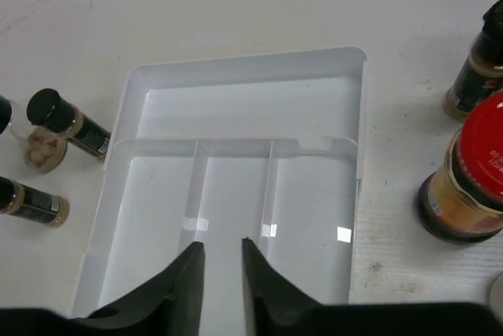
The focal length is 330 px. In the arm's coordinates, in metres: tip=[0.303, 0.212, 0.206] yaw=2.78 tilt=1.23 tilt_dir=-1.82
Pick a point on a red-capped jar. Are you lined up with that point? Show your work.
Red-capped jar: pixel (461, 199)
Going straight down, the gripper lands at: (290, 286)
Error right in the image ≈ 0.122 m
Error up in the image ≈ 0.036 m
Image right, in the arm's axes = (cos(yaw), sin(yaw)) = (cos(2.78), sin(2.78)) = (-0.935, 0.354)
Image up, in the arm's axes = (-sin(yaw), cos(yaw)) = (-0.354, -0.935)
Move = error right × image right + error up × image up = 0.122 × (-0.935, 0.354) + 0.036 × (-0.354, -0.935) = (-0.127, 0.010) m
Goal = tip + move = (0.303, 0.212) + (-0.127, 0.010) = (0.176, 0.222) m
Length of the move = √((-0.127)² + 0.010²) = 0.127 m
Lined up (within 0.02 m)? 0.127 ≥ 0.02, so no
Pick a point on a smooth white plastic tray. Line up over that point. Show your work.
Smooth white plastic tray: pixel (233, 150)
Going straight down, the gripper lands at: (290, 286)
Error right in the image ≈ -0.047 m
Error up in the image ≈ 0.141 m
Image right, in the arm's axes = (cos(yaw), sin(yaw)) = (cos(2.78), sin(2.78)) = (-0.935, 0.354)
Image up, in the arm's axes = (-sin(yaw), cos(yaw)) = (-0.354, -0.935)
Move = error right × image right + error up × image up = -0.047 × (-0.935, 0.354) + 0.141 × (-0.354, -0.935) = (-0.006, -0.148) m
Goal = tip + move = (0.303, 0.212) + (-0.006, -0.148) = (0.297, 0.064) m
Length of the move = √((-0.006)² + (-0.148)²) = 0.148 m
Lined up already (within 0.02 m)? 0.148 ≥ 0.02, so no
